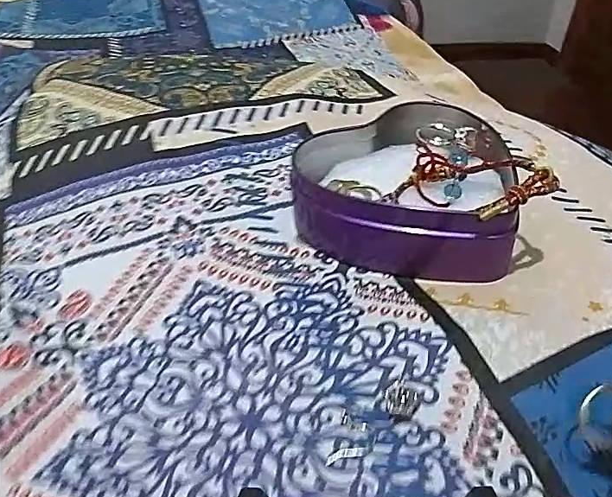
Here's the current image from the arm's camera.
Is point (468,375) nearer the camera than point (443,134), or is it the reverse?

Point (468,375).

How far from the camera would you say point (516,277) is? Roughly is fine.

21cm.

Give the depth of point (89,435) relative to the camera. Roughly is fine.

16cm.

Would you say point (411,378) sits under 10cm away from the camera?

No.

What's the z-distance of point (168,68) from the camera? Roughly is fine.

34cm.

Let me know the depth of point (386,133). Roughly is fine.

25cm.

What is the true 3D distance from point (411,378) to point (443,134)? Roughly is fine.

13cm.

